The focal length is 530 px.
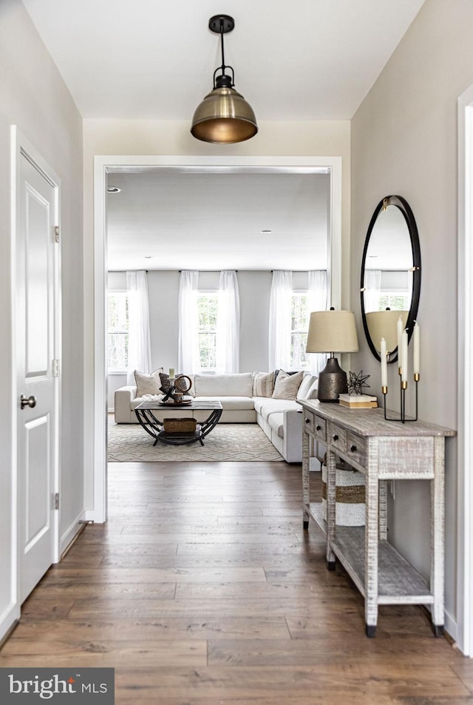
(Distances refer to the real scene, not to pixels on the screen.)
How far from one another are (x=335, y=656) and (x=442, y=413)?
1.04 meters

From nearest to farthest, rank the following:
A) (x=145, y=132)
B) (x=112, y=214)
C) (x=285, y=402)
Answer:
(x=145, y=132) < (x=112, y=214) < (x=285, y=402)

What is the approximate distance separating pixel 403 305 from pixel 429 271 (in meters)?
0.28

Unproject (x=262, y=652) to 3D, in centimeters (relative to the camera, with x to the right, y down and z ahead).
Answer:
(10, 115, 203)

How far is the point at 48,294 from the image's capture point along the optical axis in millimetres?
2842

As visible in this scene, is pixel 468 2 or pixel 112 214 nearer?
pixel 468 2

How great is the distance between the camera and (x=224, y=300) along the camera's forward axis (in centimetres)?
1002

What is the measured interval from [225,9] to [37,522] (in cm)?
262

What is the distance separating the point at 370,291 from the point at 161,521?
2082 mm

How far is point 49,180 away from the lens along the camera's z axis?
2.83m

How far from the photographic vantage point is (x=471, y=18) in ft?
6.53

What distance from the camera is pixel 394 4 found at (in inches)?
96.0

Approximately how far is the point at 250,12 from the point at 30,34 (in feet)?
3.47

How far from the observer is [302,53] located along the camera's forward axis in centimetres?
287

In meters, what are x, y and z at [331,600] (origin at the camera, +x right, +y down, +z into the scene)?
(0.44, 1.16, 2.48)

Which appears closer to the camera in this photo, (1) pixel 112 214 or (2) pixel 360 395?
(2) pixel 360 395

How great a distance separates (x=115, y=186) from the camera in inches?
195

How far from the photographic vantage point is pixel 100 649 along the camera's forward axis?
2.04m

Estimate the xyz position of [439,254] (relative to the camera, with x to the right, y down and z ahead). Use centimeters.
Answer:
(88, -43, 230)

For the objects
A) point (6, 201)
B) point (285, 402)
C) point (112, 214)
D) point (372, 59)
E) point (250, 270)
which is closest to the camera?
point (6, 201)

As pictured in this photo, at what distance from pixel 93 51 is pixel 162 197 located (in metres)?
2.50

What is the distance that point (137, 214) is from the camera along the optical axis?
5.98 metres

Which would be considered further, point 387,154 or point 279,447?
point 279,447
